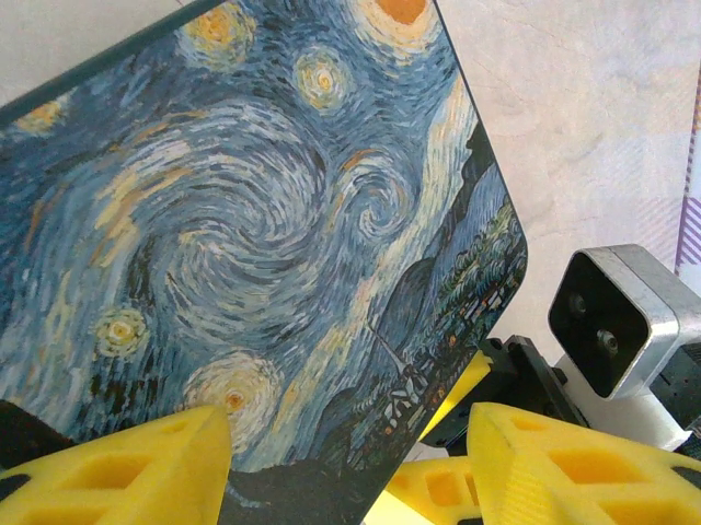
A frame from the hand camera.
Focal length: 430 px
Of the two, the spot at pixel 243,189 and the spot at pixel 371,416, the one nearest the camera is the spot at pixel 243,189.
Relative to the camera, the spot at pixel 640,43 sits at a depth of 38.8 cm.
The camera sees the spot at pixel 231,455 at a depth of 9.6 cm.
